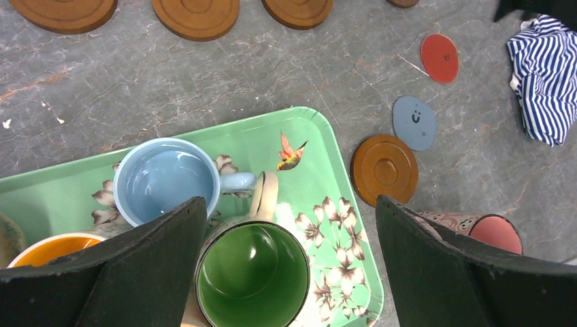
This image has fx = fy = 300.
Distance from the claw tips to the green floral tray at (49, 195) is estimated at 30.4 centimetres.
Distance from the claw tips to the green cup at (253, 272) is estimated at 23.5 centimetres.
Distance from the claw tips to the light blue cup at (167, 173) is estimated at 24.1 centimetres.
Distance from the claw tips to the blue-grey coaster at (414, 114) is estimated at 38.2 centimetres.
